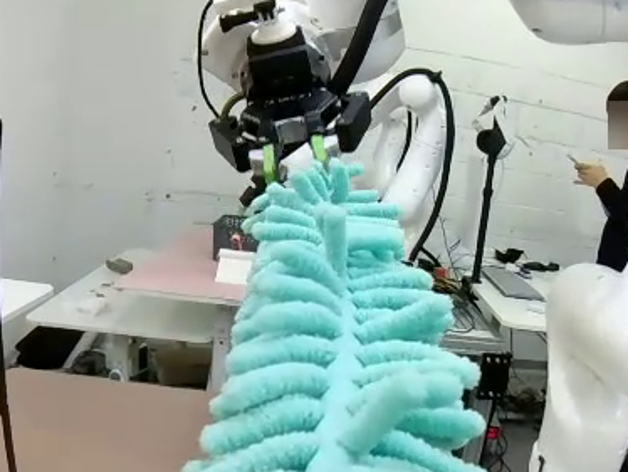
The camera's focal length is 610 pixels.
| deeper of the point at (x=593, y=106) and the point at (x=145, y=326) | the point at (x=593, y=106) |
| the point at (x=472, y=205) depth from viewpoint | 3.06 metres |
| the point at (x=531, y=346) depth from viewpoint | 3.51 metres |
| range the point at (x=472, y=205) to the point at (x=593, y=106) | 1.06 metres |
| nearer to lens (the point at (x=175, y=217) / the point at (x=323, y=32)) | the point at (x=323, y=32) |
